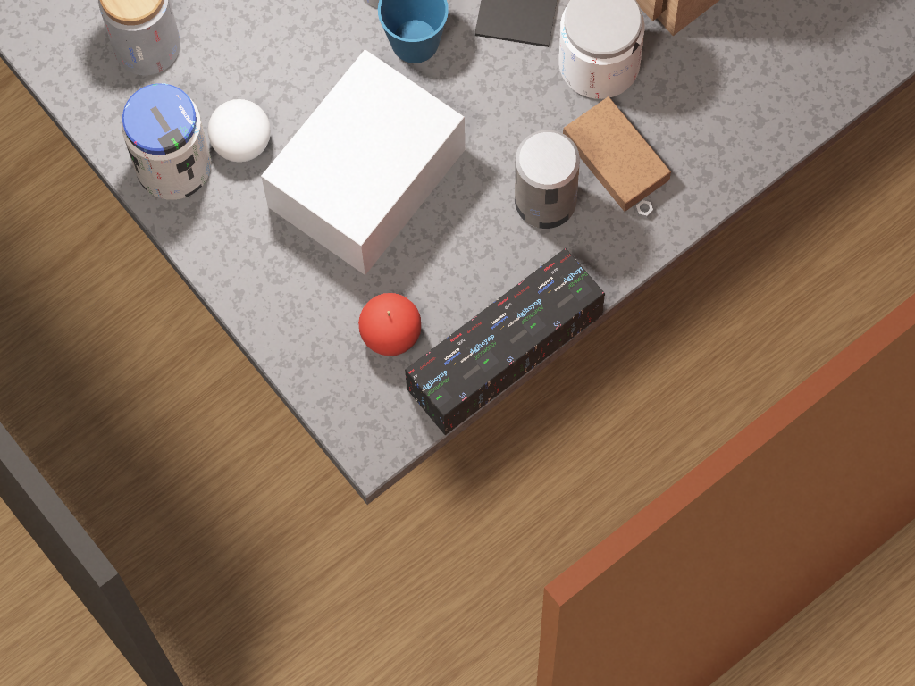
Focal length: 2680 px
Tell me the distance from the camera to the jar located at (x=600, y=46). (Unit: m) 2.79 m
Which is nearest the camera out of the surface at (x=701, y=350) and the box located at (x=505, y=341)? The box located at (x=505, y=341)
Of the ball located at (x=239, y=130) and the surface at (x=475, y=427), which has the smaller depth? The ball located at (x=239, y=130)
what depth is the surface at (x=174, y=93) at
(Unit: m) 2.76 m
